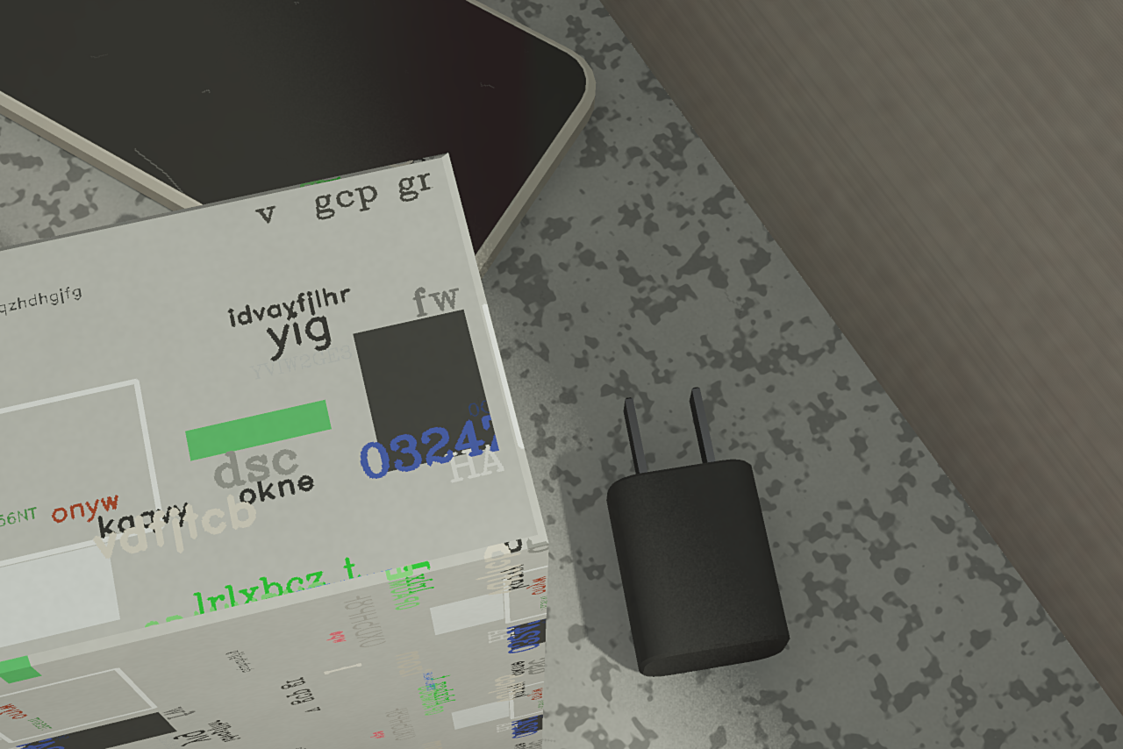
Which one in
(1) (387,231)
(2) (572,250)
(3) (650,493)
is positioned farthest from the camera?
(2) (572,250)

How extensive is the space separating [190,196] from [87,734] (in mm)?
186

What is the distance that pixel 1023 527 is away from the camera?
321 mm

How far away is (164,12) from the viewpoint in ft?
1.203

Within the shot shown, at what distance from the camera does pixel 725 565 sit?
31.5 cm

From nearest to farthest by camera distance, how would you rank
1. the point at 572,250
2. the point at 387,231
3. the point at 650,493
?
the point at 387,231
the point at 650,493
the point at 572,250

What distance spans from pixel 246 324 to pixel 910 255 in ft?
0.546

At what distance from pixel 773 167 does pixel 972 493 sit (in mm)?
72

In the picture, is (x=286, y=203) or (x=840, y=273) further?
(x=840, y=273)

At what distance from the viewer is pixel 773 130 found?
331mm

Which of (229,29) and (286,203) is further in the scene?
(229,29)

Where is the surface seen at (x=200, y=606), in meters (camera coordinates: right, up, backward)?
(-0.031, -0.020, -0.156)

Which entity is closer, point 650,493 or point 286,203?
point 286,203

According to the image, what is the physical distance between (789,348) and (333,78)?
0.349 feet

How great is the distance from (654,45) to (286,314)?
0.211m

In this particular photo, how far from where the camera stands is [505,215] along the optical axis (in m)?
0.351

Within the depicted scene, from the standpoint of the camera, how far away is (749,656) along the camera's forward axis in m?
0.322

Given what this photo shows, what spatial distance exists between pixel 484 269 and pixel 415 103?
38 mm

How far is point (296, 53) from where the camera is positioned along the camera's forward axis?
364mm

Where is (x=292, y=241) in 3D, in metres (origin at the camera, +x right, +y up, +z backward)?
(-0.025, 0.013, -0.169)

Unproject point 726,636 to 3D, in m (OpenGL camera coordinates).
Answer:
(0.029, -0.045, -0.311)

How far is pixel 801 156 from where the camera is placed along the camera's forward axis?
0.326 metres

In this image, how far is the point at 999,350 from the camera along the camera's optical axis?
29.3 centimetres
